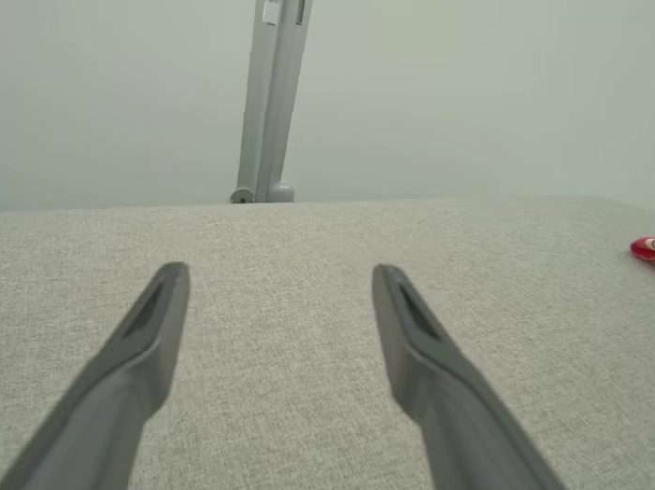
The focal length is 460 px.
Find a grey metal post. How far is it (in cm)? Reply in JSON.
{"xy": [277, 64], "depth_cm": 60.8}
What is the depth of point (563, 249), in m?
0.37
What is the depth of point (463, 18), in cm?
64.8
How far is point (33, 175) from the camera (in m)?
0.58
